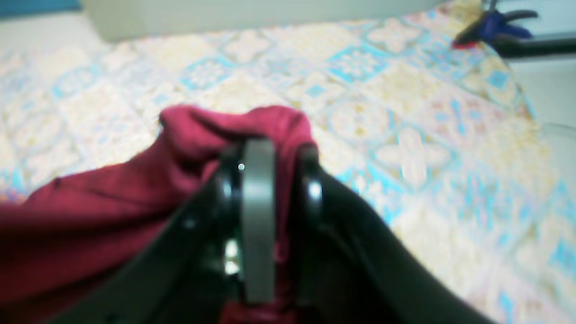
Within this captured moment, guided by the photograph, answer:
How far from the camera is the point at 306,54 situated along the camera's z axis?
24.97 inches

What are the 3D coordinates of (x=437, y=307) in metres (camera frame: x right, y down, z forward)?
(0.023, 0.023, 0.060)

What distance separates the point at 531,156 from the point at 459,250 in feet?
0.514

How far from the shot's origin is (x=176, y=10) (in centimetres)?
68.8

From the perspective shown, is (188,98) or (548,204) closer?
(548,204)

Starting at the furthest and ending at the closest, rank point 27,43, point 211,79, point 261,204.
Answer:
point 27,43, point 211,79, point 261,204

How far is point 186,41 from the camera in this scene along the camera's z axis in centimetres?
70.7

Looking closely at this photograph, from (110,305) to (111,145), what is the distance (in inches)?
21.16

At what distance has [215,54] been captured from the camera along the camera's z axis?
67.0cm

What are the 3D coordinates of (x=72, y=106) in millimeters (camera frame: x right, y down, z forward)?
(-352, -91, 622)

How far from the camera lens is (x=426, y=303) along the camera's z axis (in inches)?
2.39

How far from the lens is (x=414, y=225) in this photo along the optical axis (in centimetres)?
40.2

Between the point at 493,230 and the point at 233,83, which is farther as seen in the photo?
the point at 233,83

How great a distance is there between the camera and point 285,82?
1.947 feet

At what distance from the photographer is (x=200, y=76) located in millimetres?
632

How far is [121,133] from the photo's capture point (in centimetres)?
56.2

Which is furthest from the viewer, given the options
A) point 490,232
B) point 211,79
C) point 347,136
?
point 211,79

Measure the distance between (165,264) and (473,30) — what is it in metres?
0.629

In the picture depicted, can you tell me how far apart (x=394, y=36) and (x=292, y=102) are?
214 mm

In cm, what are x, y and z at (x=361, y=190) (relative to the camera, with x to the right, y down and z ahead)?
(8.3, 3.3, 44.1)

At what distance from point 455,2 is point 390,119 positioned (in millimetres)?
268

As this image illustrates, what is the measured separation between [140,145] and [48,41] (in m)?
0.436

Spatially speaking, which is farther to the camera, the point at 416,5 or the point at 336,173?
the point at 416,5
